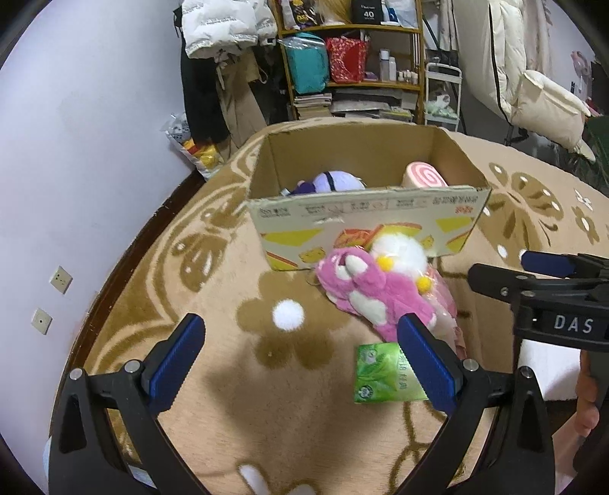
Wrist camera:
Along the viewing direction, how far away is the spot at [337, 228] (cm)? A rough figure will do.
The spot at [337, 228] sits about 22cm away.
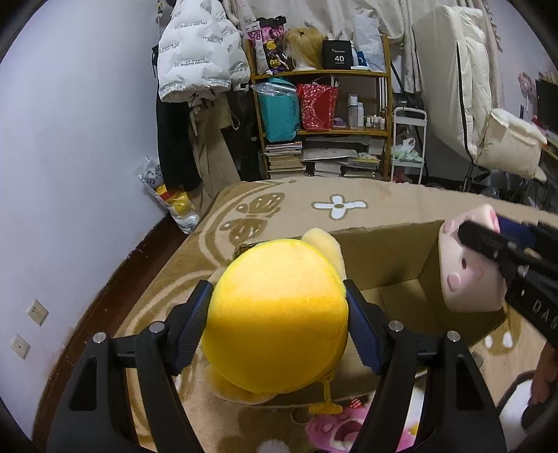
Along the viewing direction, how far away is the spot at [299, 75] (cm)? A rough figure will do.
The spot at [299, 75] sits about 88cm away.
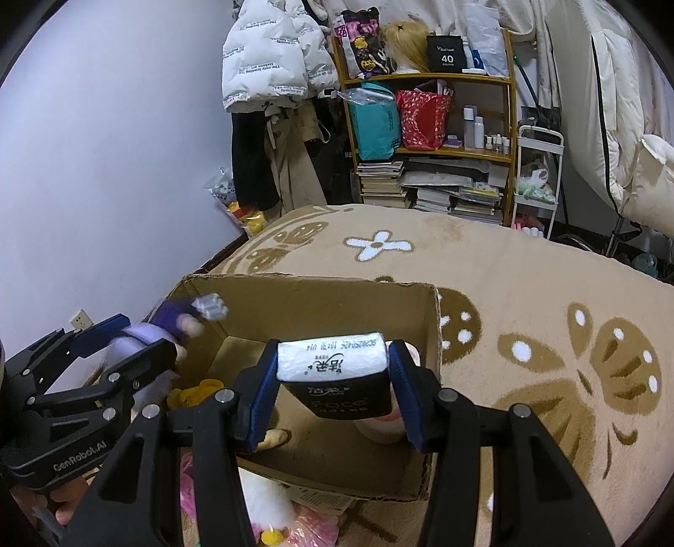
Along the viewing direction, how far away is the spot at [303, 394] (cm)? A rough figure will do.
The spot at [303, 394] sits about 11cm away.
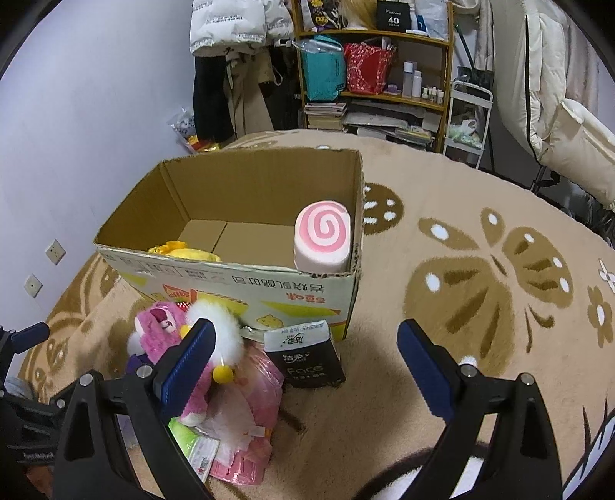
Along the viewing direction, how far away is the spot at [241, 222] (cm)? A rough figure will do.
The spot at [241, 222] sits about 31cm away.
